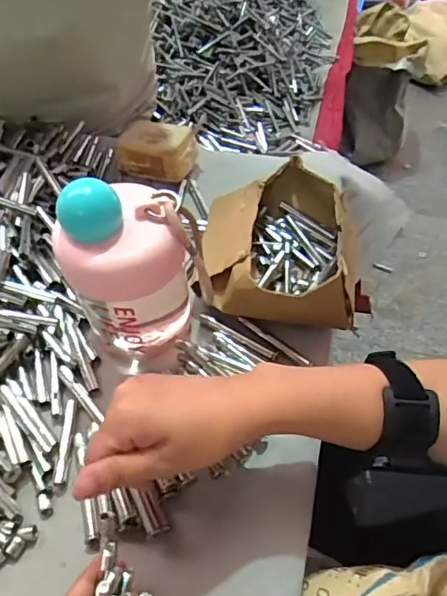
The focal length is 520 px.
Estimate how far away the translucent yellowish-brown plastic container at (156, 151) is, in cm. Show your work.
Edge pixels: (115, 150), (197, 150)
True span ~ 9.2 cm
Apparent span = 197 - 115 = 82 px
Depth = focal length * true span / apparent span = 520 * 9.2 / 82 = 58.3 cm
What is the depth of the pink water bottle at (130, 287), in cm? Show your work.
Edge pixels: (122, 182), (122, 374)
True span ~ 14.8 cm
Apparent span = 374 - 182 = 192 px
Depth = focal length * true span / apparent span = 520 * 14.8 / 192 = 40.1 cm
